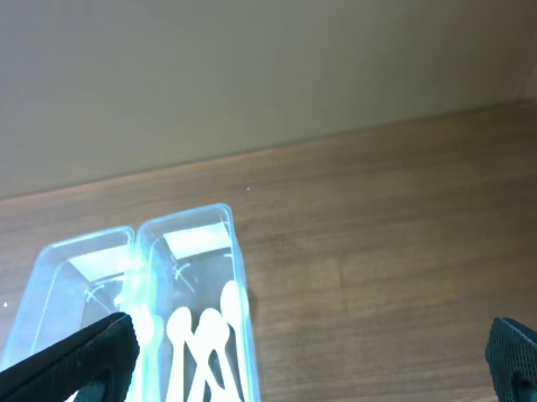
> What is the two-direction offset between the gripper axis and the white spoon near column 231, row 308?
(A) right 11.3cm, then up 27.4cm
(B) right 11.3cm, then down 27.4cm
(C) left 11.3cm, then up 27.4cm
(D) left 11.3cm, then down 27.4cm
(D)
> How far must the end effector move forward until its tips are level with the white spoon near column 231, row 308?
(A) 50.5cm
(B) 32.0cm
(B)
